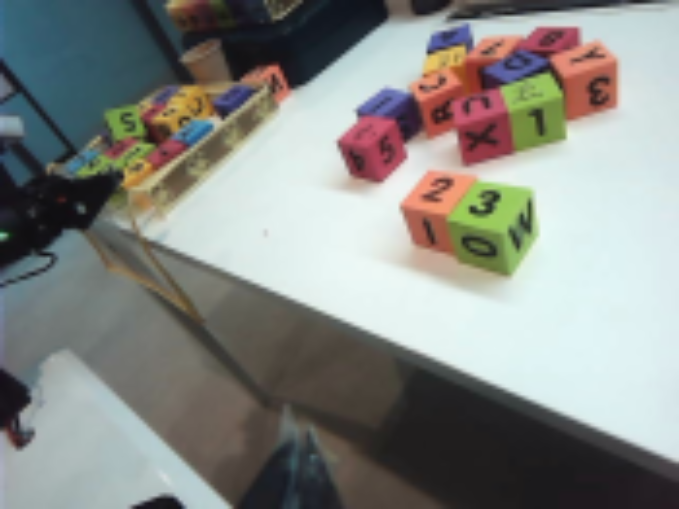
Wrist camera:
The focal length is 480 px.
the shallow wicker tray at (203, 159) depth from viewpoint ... 69.5 centimetres
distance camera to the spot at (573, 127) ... 48.9 centimetres
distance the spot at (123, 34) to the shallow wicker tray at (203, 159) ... 258.2 centimetres
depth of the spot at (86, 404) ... 46.1 centimetres
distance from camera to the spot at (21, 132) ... 44.2 centimetres
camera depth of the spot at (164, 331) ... 163.1 centimetres
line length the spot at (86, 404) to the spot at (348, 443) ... 78.9 centimetres
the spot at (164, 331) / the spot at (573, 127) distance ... 147.0 centimetres
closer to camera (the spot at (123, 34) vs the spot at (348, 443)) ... the spot at (348, 443)
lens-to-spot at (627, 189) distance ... 40.7 centimetres
